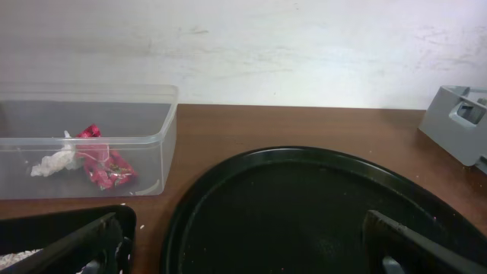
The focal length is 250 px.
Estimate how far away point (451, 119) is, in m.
0.486
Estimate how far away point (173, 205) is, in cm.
32.7
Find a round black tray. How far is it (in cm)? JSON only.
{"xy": [269, 214], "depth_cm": 32.2}
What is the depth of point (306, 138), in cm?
50.3
